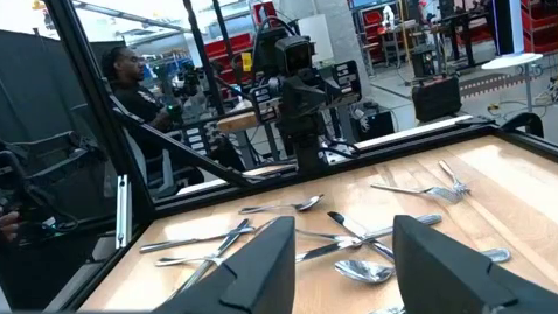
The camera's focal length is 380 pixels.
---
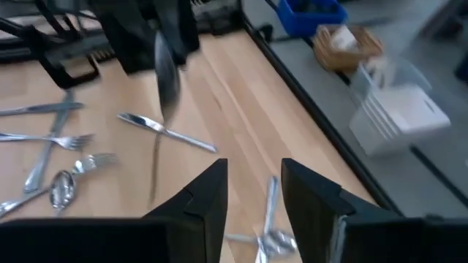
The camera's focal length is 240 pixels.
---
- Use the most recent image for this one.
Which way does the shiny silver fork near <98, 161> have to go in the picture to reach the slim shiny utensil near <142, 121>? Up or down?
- Up.
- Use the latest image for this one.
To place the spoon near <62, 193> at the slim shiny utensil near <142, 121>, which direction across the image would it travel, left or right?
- Right.
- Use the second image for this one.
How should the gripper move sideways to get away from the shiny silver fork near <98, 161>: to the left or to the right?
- Right.
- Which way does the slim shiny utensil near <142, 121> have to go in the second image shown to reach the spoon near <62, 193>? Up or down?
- Down.
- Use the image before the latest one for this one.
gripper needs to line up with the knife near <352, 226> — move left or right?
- Right.
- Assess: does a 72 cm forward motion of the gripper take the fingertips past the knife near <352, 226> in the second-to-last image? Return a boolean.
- True
